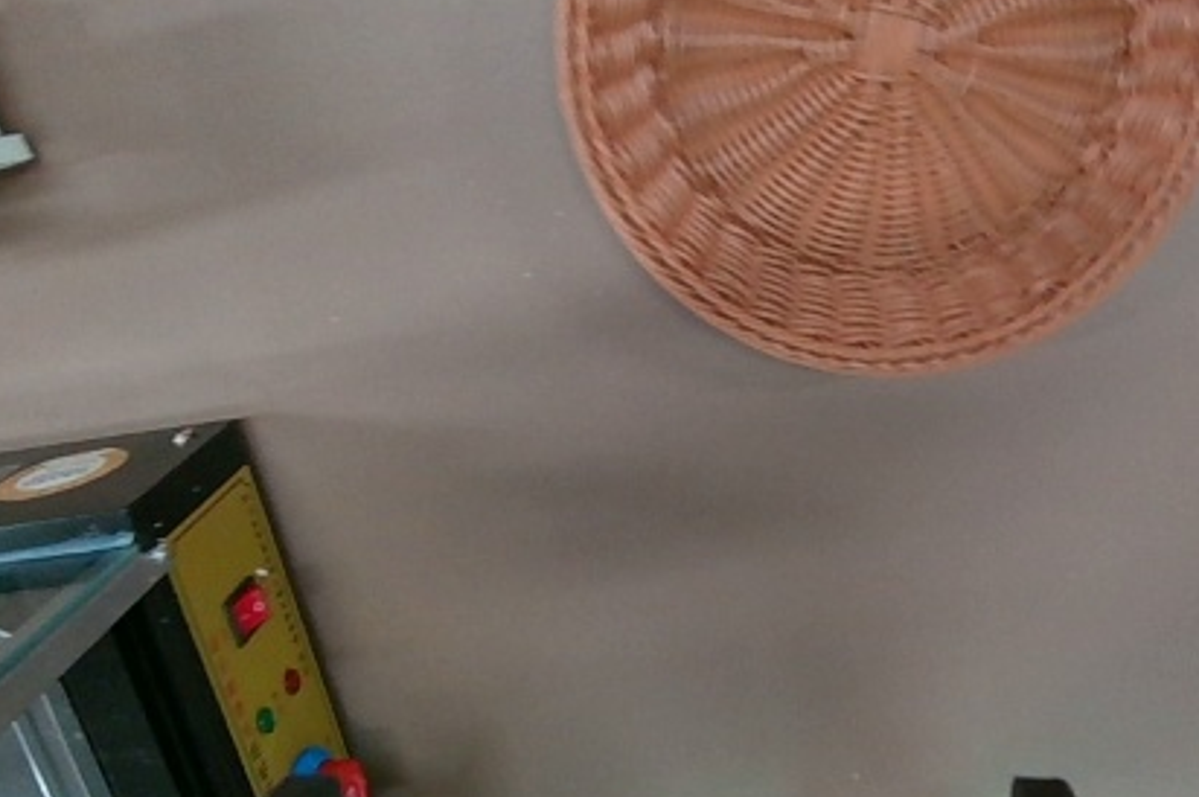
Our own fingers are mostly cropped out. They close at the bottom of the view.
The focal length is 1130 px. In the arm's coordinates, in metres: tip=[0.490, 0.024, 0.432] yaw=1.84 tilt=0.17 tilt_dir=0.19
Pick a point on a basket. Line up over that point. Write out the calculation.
Basket: at (900, 33)
Spot straight below the gripper: (750, 261)
Offset right in the image: about 0.070 m
Offset up in the image: about 0.104 m
Image right, in the arm's axes = (cos(yaw), sin(yaw)) = (cos(1.84), sin(1.84)) = (-0.266, 0.964)
Image up, in the arm's axes = (-sin(yaw), cos(yaw)) = (-0.964, -0.266)
Move = offset right * image right + offset up * image up = 0.070 * (-0.266, 0.964) + 0.104 * (-0.964, -0.266) = (-0.119, 0.040) m
Target = tip + move = (0.490, 0.024) + (-0.119, 0.040) = (0.371, 0.064) m
Length of the move = sqrt((-0.119)^2 + 0.040^2) = 0.126 m
Lined up already (within 0.02 m)? 0.126 >= 0.02, so no
